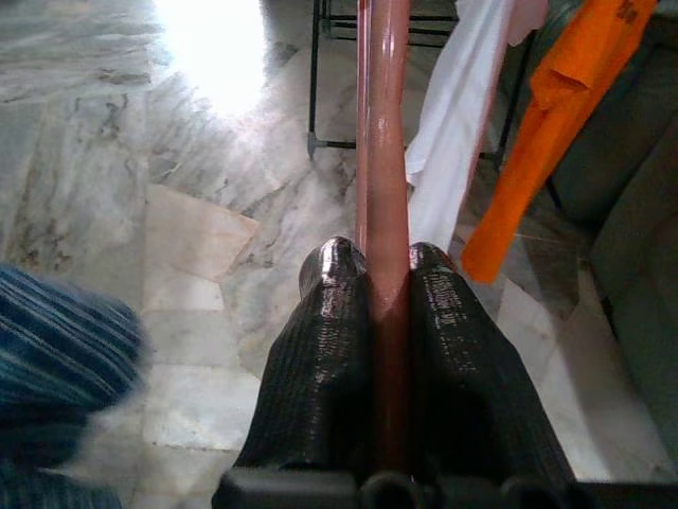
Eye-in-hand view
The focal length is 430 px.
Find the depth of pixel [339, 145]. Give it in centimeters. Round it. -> 113 cm
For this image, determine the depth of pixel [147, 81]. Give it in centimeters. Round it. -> 129 cm
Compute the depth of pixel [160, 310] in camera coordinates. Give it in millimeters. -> 830 mm
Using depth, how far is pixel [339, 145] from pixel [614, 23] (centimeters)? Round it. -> 72 cm
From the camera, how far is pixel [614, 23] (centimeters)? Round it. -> 47 cm
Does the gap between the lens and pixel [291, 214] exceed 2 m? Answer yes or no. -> no
